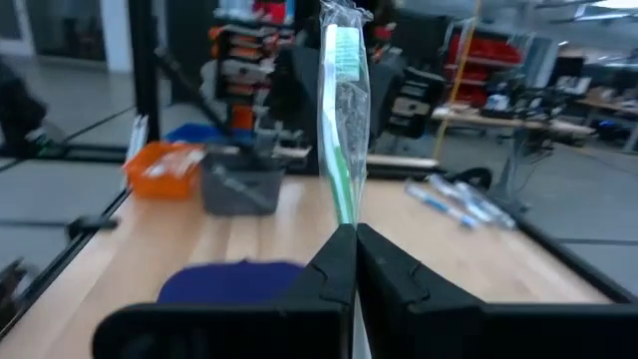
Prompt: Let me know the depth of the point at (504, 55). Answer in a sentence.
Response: From the viewpoint of this photo, the point at (504, 55) is 4.249m away.

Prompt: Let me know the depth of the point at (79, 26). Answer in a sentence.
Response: From the viewpoint of this photo, the point at (79, 26) is 4.352m away.

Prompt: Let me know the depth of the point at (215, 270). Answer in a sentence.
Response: From the viewpoint of this photo, the point at (215, 270) is 0.402m away.

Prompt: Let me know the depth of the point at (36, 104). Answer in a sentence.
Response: From the viewpoint of this photo, the point at (36, 104) is 0.613m away.

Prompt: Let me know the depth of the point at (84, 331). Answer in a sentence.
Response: From the viewpoint of this photo, the point at (84, 331) is 0.305m away.

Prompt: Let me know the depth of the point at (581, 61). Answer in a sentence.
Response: From the viewpoint of this photo, the point at (581, 61) is 3.523m away.

